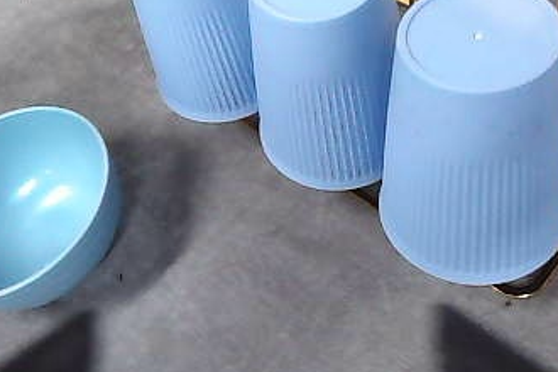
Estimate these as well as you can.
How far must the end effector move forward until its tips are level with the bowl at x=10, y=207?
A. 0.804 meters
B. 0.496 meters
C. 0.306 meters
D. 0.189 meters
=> C. 0.306 meters
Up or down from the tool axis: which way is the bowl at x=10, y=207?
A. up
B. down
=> B. down
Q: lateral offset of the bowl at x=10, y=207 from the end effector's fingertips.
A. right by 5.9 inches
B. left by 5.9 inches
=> B. left by 5.9 inches
